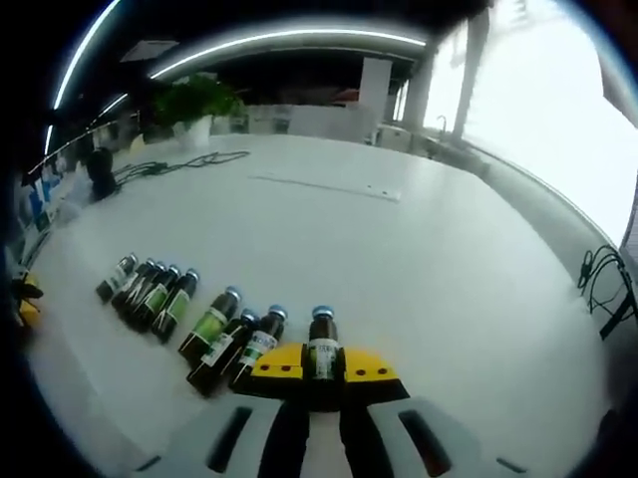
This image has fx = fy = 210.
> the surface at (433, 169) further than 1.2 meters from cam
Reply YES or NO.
NO.
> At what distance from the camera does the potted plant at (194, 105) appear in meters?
0.517
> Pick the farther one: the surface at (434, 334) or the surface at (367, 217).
surface at (367, 217)
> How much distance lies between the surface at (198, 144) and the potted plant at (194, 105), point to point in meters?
0.183
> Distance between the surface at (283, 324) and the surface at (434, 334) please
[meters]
0.123
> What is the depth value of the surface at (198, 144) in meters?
0.665
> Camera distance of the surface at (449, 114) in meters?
2.152
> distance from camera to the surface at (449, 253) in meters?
0.249
